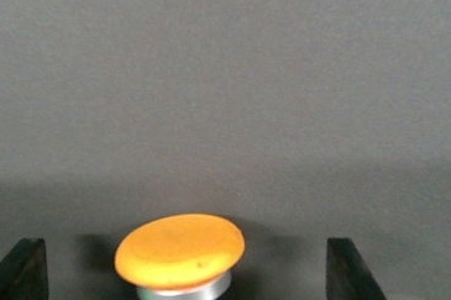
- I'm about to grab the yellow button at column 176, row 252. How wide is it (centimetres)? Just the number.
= 3.9
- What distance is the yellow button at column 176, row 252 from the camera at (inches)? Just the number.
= 5.8
